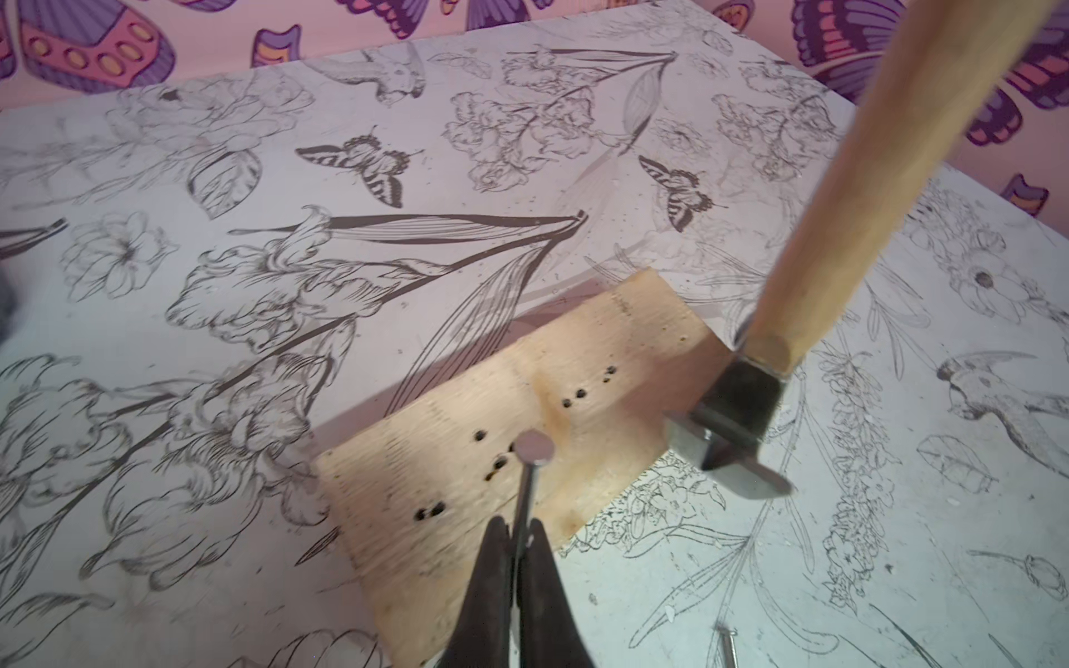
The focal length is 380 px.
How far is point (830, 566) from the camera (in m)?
0.195
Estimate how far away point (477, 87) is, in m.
0.373
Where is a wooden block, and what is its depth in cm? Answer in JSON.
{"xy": [417, 462], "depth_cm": 15.3}
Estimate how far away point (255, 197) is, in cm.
26.1
